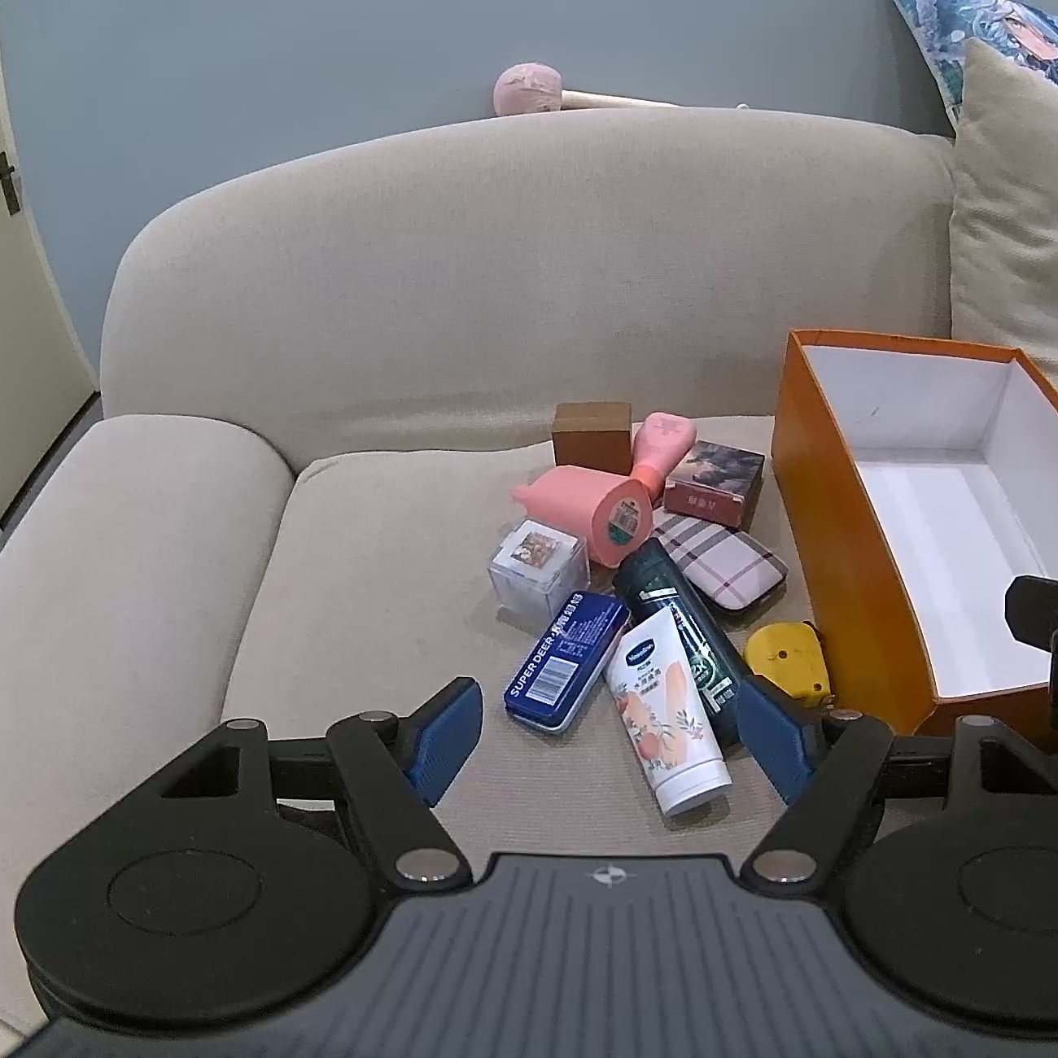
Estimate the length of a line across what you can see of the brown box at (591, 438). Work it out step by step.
Physical size ≈ 5.6 cm
Opposite edges: (552, 438), (631, 438)
Size in pixels = 631 − 552 = 79 px
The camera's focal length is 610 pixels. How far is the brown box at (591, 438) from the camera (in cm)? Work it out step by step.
Depth = focal length × physical size ÷ size in pixels = 610 × 5.6 ÷ 79 = 43.2 cm
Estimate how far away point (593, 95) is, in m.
0.633
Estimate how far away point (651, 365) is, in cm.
52.0
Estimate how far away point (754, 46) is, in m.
0.590
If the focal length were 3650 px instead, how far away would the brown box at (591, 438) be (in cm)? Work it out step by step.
Depth = focal length × physical size ÷ size in pixels = 3650 × 5.6 ÷ 79 = 258.7 cm
